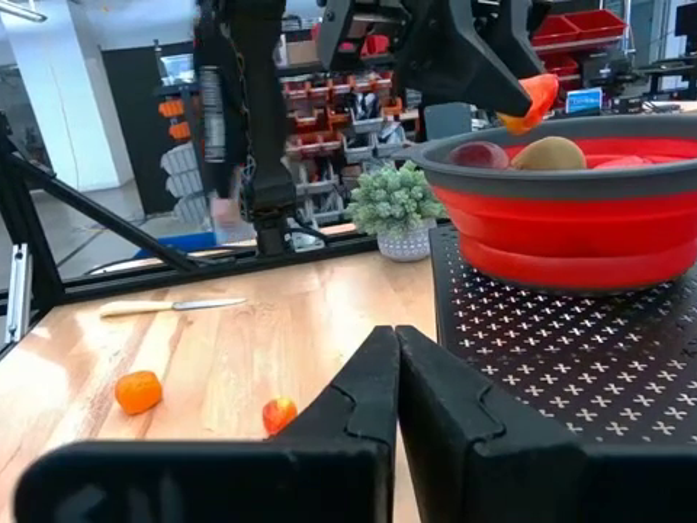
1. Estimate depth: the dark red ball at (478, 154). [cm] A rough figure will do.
29 centimeters or so.
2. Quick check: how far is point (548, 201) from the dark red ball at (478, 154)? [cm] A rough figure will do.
8 centimeters or so.
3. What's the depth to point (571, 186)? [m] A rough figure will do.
The depth is 0.21 meters.
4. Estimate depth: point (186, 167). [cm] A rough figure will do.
I'd say 273 centimeters.
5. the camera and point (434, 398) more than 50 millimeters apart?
Yes
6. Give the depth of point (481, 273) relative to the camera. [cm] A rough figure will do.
Roughly 32 centimeters from the viewpoint.
